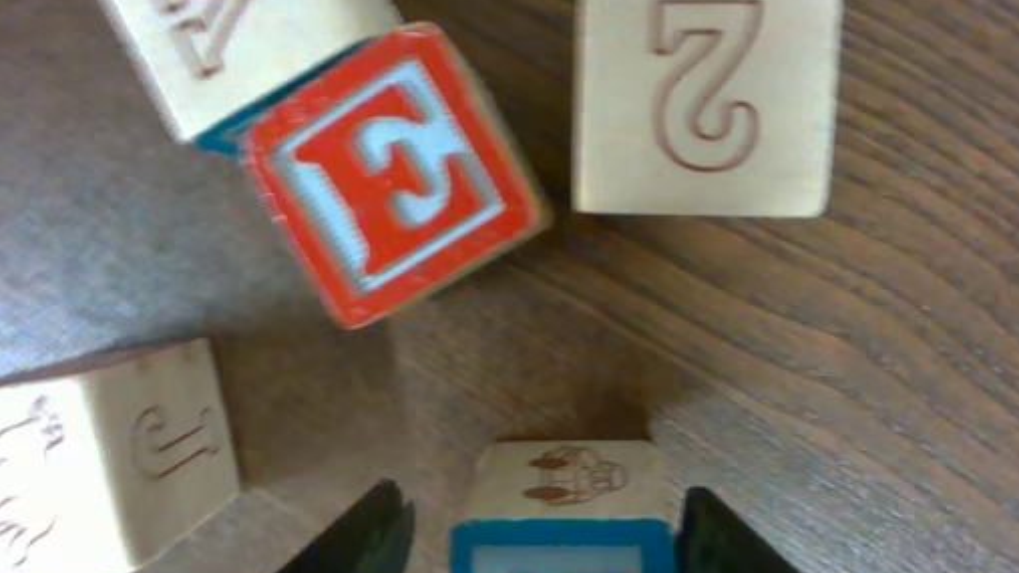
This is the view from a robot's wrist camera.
Operator: How wide is the red-marked block near (390,177), so I know how far to open the claw?
Robot: approx. 1.2in
